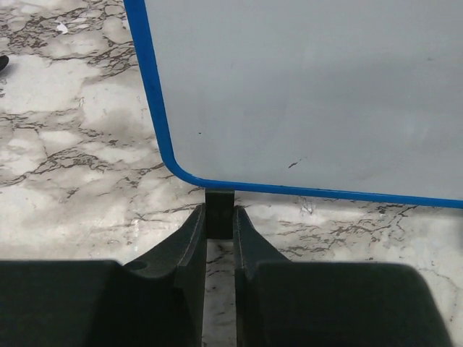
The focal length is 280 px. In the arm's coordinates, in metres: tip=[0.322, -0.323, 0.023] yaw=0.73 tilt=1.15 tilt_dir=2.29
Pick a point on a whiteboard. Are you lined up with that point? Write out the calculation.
Whiteboard: pixel (331, 99)
Where the gripper would land if lowered straight down: (221, 212)
Offset right in the picture ≈ 0.039 m
Offset up in the picture ≈ 0.030 m
Picture right, in the arm's axes = (cos(yaw), sin(yaw)) = (cos(0.73), sin(0.73)) = (0.745, 0.667)
Picture up, in the arm's axes = (-sin(yaw), cos(yaw)) = (-0.667, 0.745)
Move = offset right × picture right + offset up × picture up = 0.039 × (0.745, 0.667) + 0.030 × (-0.667, 0.745) = (0.009, 0.048) m
Target = tip + move = (0.322, -0.323) + (0.009, 0.048) = (0.331, -0.275) m
Length of the move = √(0.009² + 0.048²) = 0.049 m
Lined up (within 0.02 m)? 0.049 ≥ 0.02, so no
